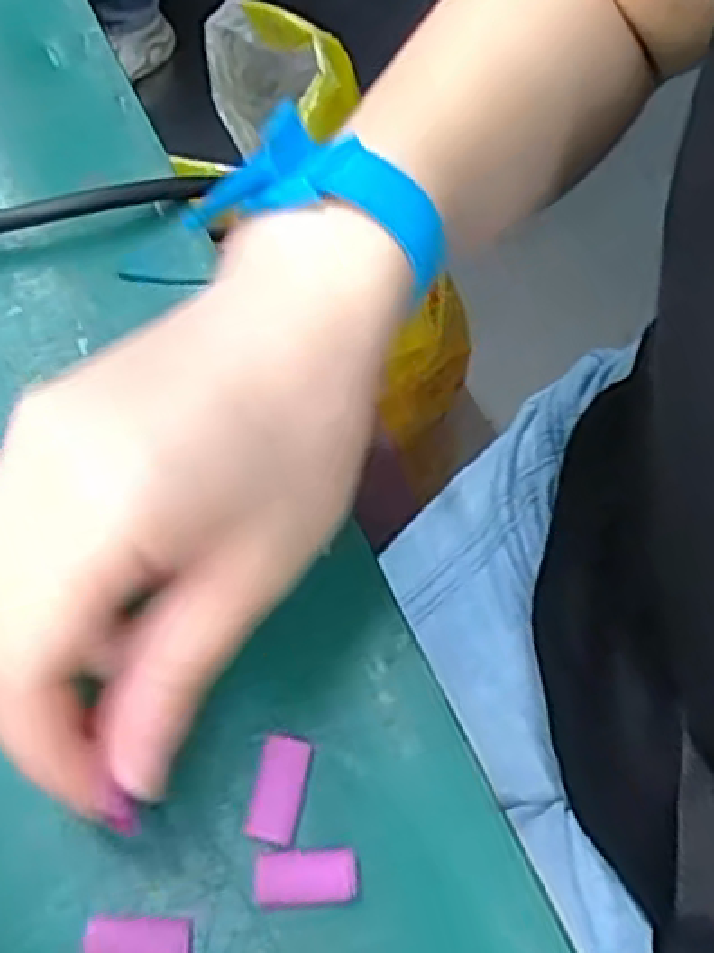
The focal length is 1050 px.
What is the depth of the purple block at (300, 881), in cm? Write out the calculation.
Endpoints: (253, 880), (359, 875)
Physical size ≈ 2.6 cm
Size in the image = √((359 - 253)² + (880 - 875)²) = 106 px
Distance = focal length · physical size / size in the image = 1050 · 2.6 / 106 = 25.8 cm
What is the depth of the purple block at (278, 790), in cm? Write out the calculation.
Endpoints: (291, 736), (266, 844)
Physical size ≈ 2.9 cm
Size in the image = √((291 - 266)² + (844 - 736)²) = 111 px
Distance = focal length · physical size / size in the image = 1050 · 2.9 / 111 = 27.4 cm
